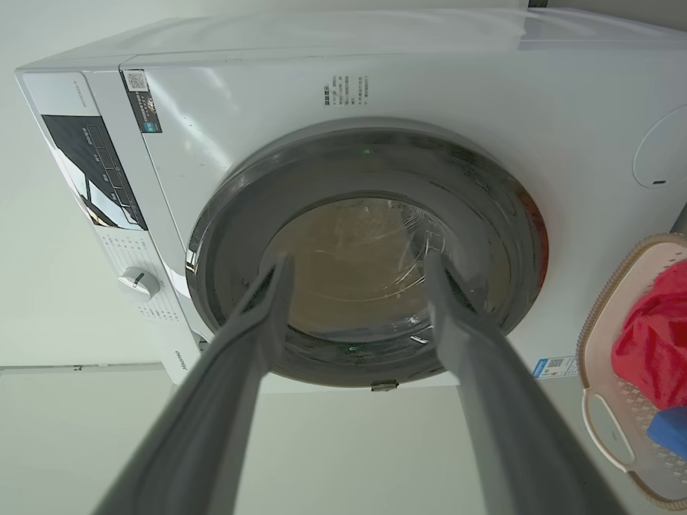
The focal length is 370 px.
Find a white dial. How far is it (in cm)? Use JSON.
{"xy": [139, 281], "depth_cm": 53.3}
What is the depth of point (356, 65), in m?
0.368
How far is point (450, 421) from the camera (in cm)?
137.4
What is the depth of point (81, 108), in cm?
38.6
